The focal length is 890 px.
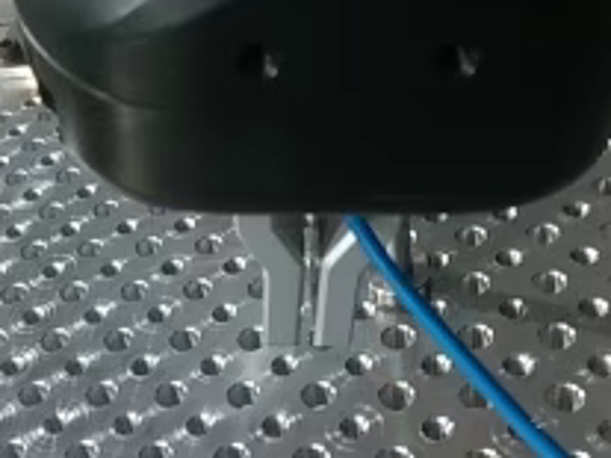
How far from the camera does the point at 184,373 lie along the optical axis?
243 mm

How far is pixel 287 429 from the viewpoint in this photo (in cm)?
22.5

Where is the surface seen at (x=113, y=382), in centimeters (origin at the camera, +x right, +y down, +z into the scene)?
(-5.3, 4.3, 24.4)

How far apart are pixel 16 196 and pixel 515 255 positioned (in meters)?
0.173

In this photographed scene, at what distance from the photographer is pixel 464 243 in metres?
0.272

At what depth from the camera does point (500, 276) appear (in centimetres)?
25.6

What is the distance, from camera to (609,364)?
231 millimetres

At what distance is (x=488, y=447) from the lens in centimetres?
21.4

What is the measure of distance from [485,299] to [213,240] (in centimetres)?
8.8

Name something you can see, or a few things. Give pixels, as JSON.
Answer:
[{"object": "cable", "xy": [506, 415]}]

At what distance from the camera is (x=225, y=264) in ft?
0.904

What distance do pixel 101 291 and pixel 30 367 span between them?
1.32 inches

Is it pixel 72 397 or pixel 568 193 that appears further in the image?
pixel 568 193

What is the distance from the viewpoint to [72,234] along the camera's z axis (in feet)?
0.988

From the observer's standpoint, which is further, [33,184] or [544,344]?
[33,184]

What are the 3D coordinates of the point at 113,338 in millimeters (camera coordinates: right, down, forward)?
(-56, 32, 259)

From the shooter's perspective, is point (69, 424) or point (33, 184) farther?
point (33, 184)

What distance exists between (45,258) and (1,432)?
69 mm
